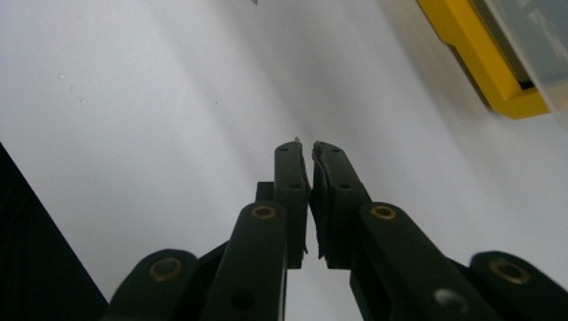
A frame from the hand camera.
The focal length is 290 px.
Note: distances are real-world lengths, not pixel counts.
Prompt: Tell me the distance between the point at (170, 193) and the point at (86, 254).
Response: It's about 6.9 cm.

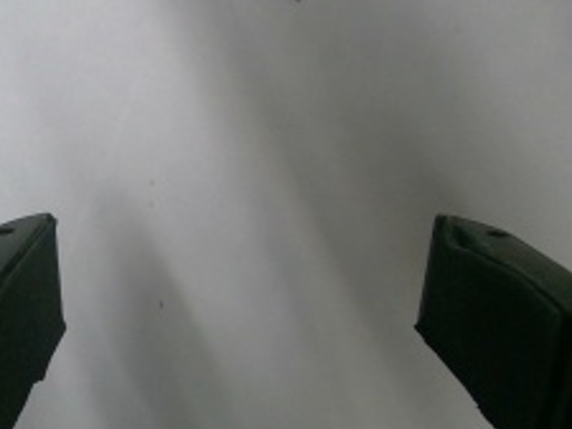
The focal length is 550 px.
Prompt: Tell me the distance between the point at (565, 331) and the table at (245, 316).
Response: It's about 7.4 cm.

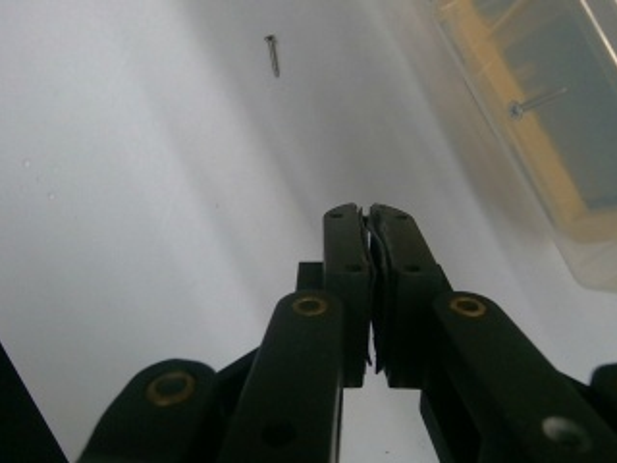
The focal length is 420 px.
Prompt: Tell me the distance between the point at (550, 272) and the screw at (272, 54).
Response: It's about 22.4 cm.

